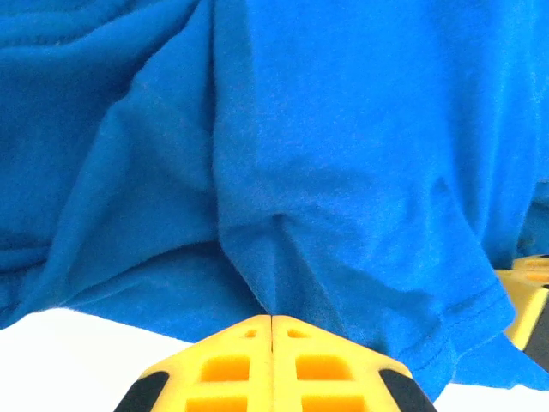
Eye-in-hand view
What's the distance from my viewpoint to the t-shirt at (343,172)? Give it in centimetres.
12.5 centimetres.
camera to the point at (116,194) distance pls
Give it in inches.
4.3 inches.
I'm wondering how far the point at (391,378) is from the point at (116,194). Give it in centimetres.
9.4 centimetres.
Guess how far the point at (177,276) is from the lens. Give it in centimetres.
12.3 centimetres.
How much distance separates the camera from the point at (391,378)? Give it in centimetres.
6.0 centimetres.
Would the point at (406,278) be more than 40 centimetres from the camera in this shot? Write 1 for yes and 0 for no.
0
